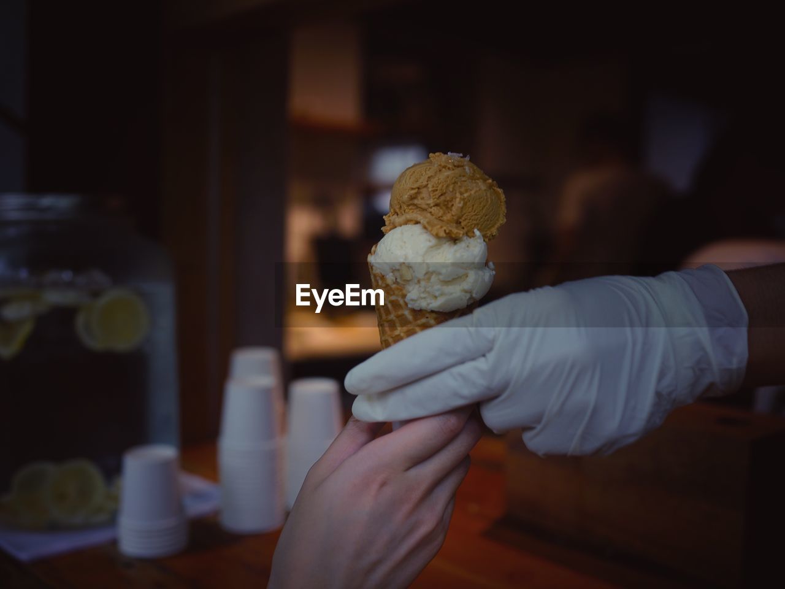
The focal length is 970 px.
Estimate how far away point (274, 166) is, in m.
1.037
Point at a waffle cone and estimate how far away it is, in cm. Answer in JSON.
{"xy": [403, 314], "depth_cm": 52.3}
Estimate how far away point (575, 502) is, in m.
0.707
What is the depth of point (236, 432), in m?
0.713
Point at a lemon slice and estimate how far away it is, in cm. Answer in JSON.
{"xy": [114, 322], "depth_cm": 74.5}
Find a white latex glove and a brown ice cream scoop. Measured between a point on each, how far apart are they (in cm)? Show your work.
White latex glove: pixel (568, 359), depth ≈ 49.9 cm
Brown ice cream scoop: pixel (446, 199), depth ≈ 49.3 cm
Offset across the image ≈ 10.3 cm
Depth offset = 49.9 - 49.3 = 0.6 cm
Total distance = √(offset across the image² + depth offset²) = √(10.3² + 0.6²) = 10.3 cm
